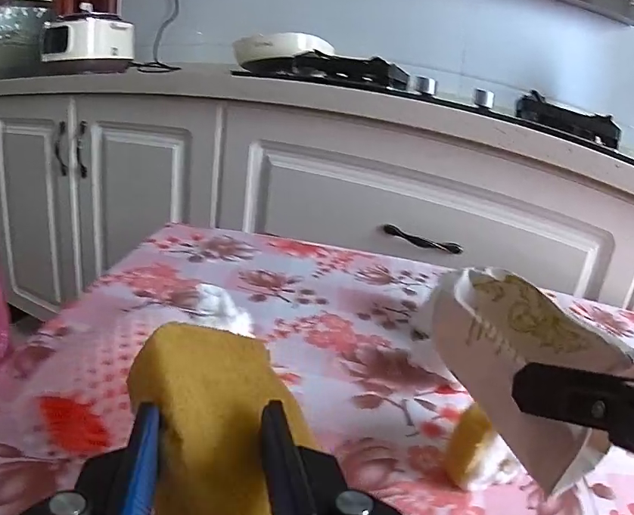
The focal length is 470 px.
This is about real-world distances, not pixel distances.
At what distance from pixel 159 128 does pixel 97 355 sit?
2.388 feet

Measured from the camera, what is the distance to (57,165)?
96.2 centimetres

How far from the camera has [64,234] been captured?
1.02 meters

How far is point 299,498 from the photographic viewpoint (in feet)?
0.26

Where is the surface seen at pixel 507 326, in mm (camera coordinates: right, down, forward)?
(78, 25, 176)

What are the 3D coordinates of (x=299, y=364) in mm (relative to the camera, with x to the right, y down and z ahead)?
(-12, 82, 351)

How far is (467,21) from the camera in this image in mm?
1093

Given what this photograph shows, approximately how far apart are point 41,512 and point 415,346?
37.2 centimetres

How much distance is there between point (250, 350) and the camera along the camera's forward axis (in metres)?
0.14

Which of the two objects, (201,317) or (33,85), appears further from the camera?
(33,85)

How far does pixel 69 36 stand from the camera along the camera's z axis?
104.9 cm

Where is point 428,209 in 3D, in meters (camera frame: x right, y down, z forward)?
(0.177, -0.077, 0.718)

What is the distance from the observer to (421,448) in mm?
284

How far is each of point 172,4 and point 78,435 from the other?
1.51m

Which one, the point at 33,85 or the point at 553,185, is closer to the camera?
the point at 553,185

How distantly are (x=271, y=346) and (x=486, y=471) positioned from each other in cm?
19.5

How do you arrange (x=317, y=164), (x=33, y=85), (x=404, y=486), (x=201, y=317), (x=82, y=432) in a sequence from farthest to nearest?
(x=33, y=85) > (x=317, y=164) > (x=201, y=317) > (x=404, y=486) > (x=82, y=432)

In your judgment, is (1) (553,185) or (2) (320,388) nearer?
(2) (320,388)

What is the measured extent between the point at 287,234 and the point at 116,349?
61.2cm

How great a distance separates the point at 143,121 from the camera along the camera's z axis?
2.767ft

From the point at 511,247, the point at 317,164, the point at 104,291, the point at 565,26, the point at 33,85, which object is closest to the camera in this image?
the point at 104,291

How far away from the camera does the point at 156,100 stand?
0.82 m

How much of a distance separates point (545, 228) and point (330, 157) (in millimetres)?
362
